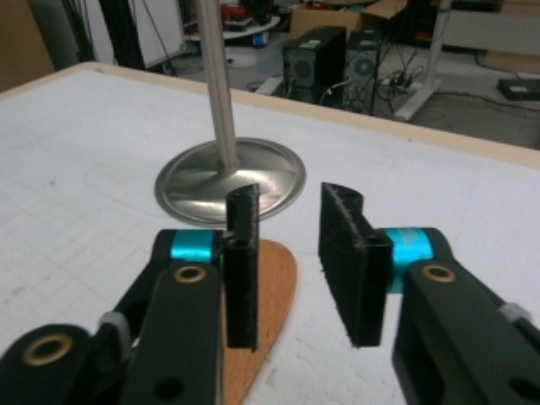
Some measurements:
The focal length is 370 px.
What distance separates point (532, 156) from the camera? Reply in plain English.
Roughly 0.36 meters from the viewpoint.
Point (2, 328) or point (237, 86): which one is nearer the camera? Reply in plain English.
Point (2, 328) sits closer.
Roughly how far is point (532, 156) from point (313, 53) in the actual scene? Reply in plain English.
roughly 1.36 meters
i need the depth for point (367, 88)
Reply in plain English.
1.70 meters.
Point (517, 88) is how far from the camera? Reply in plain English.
Somewhere near 1.83 meters.
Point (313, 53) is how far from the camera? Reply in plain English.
Roughly 1.59 meters.
